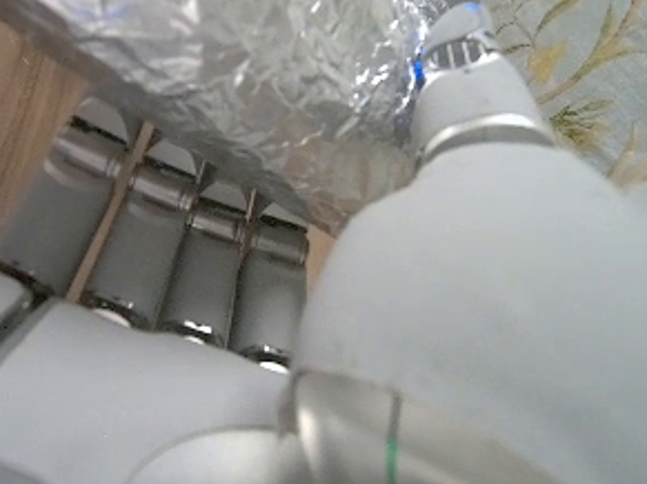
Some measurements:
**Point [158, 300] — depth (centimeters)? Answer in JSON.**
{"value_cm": 10}

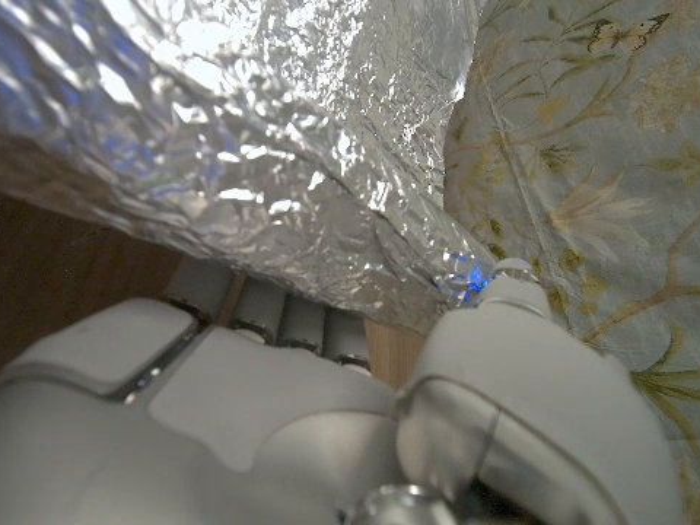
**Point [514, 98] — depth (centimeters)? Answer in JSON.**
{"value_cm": 58}

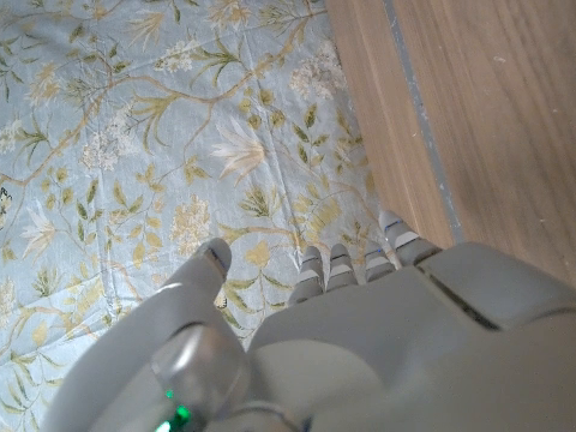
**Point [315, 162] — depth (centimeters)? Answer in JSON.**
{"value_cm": 49}

